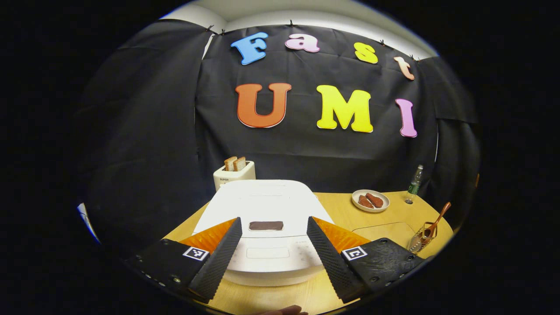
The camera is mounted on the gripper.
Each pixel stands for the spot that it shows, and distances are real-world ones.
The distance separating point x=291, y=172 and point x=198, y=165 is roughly 540 millimeters.
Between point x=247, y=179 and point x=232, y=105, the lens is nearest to point x=247, y=179.
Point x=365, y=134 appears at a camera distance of 644 millimeters.
